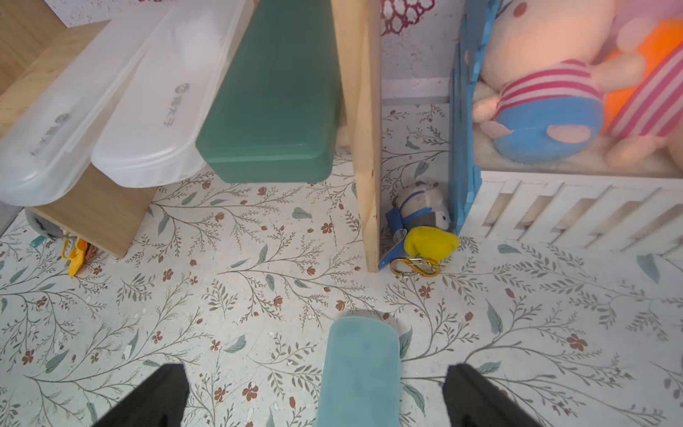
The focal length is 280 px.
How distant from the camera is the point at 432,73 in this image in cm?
49.4

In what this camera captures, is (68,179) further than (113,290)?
No

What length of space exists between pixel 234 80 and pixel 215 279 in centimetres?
27.7

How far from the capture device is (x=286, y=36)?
0.177 meters

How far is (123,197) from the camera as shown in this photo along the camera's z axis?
400mm

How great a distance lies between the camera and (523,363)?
10.98 inches

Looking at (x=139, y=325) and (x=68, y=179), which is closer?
(x=68, y=179)

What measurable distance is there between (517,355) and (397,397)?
0.121 meters

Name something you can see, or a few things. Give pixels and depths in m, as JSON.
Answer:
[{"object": "teal case", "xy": [355, 401], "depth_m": 0.268}]

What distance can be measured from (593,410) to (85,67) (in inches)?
20.23

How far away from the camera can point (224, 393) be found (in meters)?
0.290

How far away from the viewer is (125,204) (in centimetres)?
40.4

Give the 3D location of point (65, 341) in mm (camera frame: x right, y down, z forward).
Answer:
(-377, 163, 342)

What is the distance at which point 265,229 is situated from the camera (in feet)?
1.292

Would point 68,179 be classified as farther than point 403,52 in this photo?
No

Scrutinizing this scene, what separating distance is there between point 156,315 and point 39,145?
0.813 ft

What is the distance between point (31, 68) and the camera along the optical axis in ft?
0.930

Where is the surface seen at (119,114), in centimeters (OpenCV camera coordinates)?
(-15.0, -6.2, 17.7)
